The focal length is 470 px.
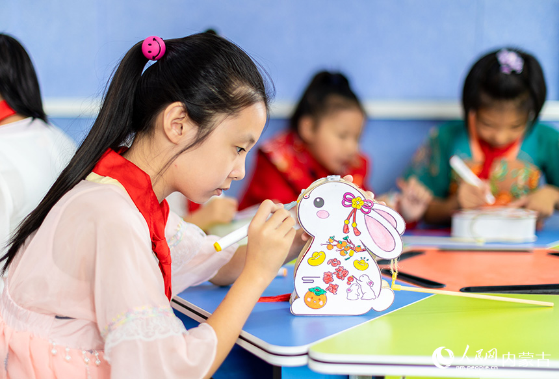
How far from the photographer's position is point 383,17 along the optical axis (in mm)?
1839

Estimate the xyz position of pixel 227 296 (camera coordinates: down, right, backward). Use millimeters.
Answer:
(149, -72, -660)

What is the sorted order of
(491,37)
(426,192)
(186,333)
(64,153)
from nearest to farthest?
1. (186,333)
2. (64,153)
3. (426,192)
4. (491,37)

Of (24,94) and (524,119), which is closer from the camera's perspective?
(24,94)

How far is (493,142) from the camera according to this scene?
158 cm

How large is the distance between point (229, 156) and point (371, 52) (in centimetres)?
131

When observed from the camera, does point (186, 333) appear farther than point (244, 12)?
No

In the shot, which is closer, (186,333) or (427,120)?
(186,333)

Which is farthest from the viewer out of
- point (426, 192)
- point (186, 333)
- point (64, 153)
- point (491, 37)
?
point (491, 37)

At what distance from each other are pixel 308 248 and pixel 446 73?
1392mm

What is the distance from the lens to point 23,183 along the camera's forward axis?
1087 mm

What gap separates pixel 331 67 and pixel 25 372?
5.00 ft

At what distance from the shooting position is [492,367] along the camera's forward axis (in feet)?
1.77

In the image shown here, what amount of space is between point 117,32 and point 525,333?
1809mm

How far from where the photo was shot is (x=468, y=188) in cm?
147

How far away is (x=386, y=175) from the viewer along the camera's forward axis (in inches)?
76.7

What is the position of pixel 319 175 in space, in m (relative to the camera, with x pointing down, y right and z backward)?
(-0.05, 0.15, -1.76)

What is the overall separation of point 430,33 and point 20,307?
1.68 m

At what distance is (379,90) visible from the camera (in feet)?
6.15

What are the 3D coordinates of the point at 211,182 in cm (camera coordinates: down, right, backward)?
(-1, -10, -72)

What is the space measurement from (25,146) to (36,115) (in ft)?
0.48

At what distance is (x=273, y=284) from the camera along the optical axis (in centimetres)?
89

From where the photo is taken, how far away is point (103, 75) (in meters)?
1.95
